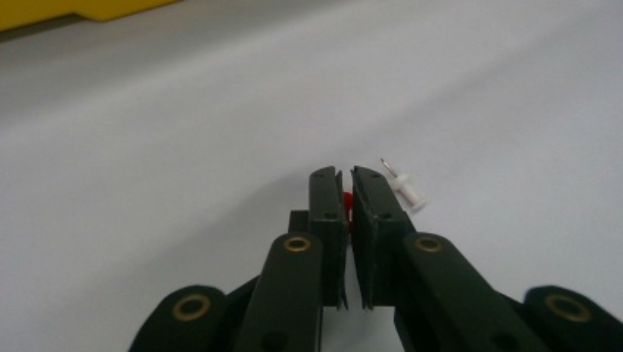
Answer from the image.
1. Need depth of the point at (x=584, y=65) from the camera. Report lengths in inches. Reply in plain English.
About 6.6 inches from the camera.
2. Does the point at (x=554, y=56) sit beyond the 9 inches mark from the camera? Reply YES or NO.
NO
3. please estimate depth for the point at (x=62, y=206)
Report lengths in inches. Reply in plain English.
It's 4.4 inches away.
4. Please tell me the depth of the point at (x=398, y=282) as seen from the camera. Report lengths in inches. Reply in plain English.
Estimated at 2.9 inches.
5. What is the depth value of the point at (x=350, y=16)? Report lengths in inches. Reply in plain English.
Roughly 6.9 inches from the viewpoint.
6. Depth of the point at (x=93, y=135) from the viewer? Report lengths in inches. Reply in plain English.
Approximately 5.0 inches.
